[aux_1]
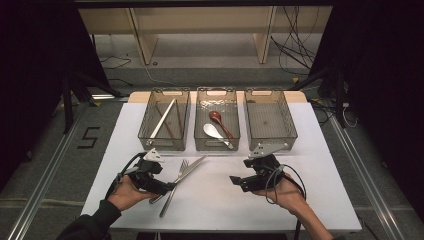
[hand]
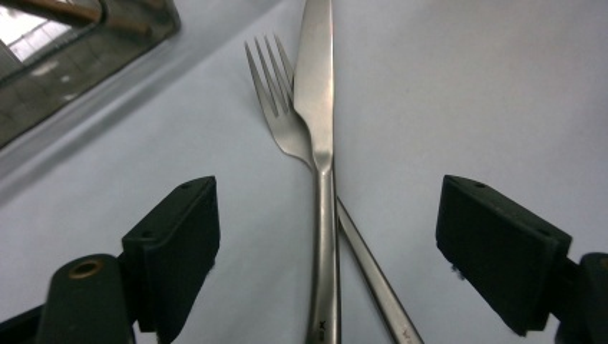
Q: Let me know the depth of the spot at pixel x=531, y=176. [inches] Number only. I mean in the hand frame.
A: 6.7
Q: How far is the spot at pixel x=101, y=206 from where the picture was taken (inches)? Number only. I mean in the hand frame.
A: 5.8
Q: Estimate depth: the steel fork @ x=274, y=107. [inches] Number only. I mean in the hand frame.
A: 6.4
